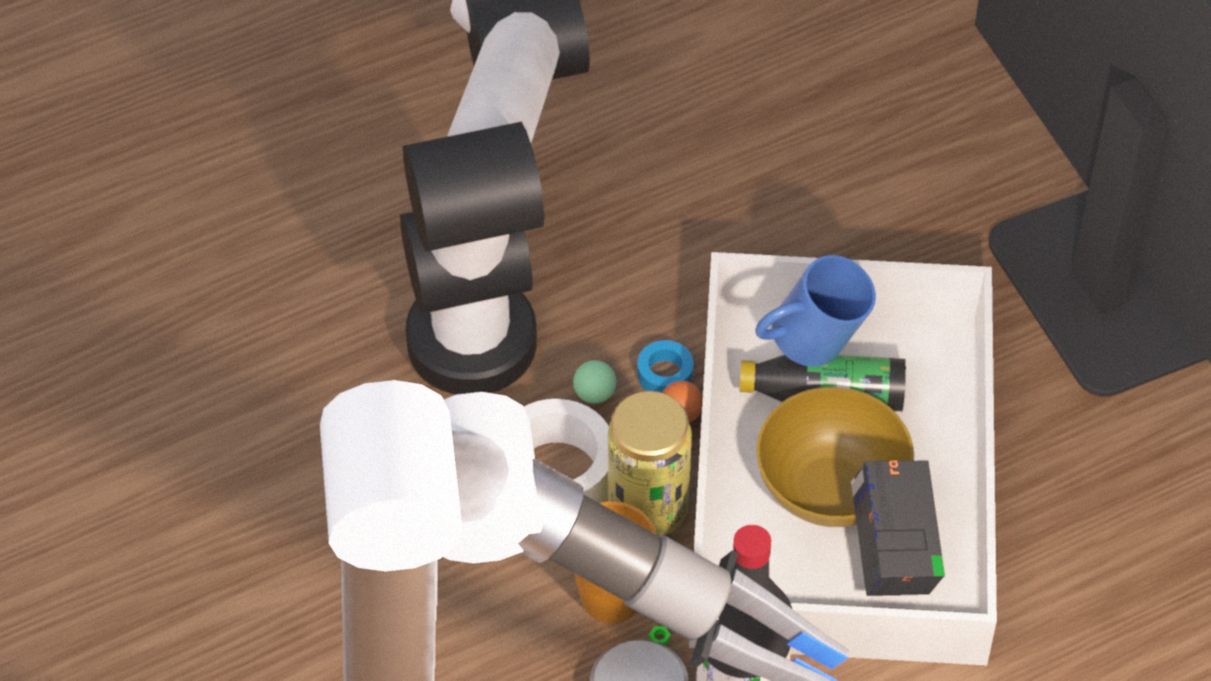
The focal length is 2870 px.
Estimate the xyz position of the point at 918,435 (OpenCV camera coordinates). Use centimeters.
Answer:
(28.8, 8.8, 264.0)

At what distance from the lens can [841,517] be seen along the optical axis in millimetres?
2522

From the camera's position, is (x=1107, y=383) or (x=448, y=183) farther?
(x=1107, y=383)

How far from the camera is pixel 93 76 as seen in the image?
2.90 meters

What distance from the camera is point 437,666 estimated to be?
2503 mm

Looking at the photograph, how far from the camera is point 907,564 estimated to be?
96.60 inches

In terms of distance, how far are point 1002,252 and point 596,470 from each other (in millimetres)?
478

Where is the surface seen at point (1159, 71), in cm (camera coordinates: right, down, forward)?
(48.0, -23.3, 248.4)

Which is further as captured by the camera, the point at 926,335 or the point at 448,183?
the point at 926,335

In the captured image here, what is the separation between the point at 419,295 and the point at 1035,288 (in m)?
0.60

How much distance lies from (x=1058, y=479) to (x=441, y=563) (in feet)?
1.86

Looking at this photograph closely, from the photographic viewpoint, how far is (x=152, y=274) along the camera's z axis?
108.40 inches

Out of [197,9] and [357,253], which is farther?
[197,9]

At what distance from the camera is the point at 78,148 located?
2845 mm

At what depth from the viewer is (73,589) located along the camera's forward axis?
100.34 inches

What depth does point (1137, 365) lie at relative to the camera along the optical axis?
267.7 cm

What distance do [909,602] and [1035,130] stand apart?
56.8 cm
